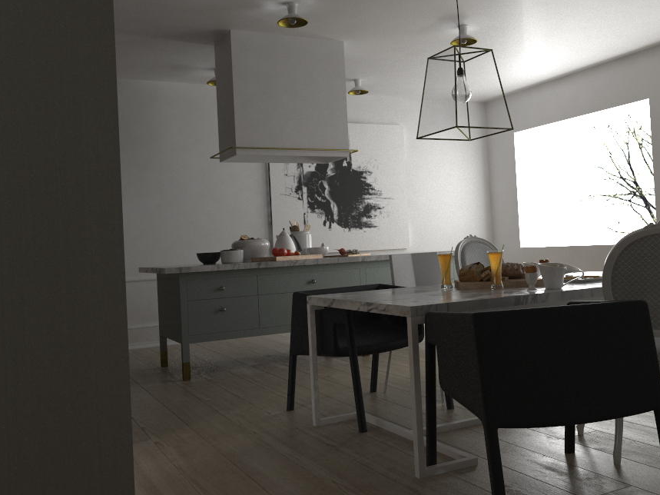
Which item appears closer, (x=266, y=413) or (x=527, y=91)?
(x=266, y=413)

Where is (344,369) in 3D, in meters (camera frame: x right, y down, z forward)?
(0.10, 0.79, 4.45)

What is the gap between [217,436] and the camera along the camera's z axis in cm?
299

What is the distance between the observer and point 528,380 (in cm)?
191

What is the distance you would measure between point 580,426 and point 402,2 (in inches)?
115

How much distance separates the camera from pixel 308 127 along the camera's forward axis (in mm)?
5061

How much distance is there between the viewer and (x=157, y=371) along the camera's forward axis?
477 cm

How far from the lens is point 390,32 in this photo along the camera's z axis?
5.04 meters

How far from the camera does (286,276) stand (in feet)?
15.3

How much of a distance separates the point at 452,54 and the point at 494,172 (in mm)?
5018

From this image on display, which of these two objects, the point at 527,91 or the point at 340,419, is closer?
the point at 340,419

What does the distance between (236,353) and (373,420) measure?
2521 mm

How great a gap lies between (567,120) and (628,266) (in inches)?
190

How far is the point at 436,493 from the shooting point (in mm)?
2166

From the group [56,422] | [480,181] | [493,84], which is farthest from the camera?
[480,181]

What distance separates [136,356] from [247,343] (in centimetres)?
92

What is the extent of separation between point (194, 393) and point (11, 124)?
134 inches

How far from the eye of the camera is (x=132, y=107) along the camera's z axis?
6.06 m

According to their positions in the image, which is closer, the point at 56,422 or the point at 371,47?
the point at 56,422

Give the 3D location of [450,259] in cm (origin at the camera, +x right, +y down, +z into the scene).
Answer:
(54, 5, 304)

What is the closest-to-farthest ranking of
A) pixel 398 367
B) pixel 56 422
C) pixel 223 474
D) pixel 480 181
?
pixel 56 422
pixel 223 474
pixel 398 367
pixel 480 181

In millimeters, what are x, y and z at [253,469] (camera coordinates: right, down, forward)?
(-280, 810, 2520)

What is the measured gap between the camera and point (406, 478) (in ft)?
7.62
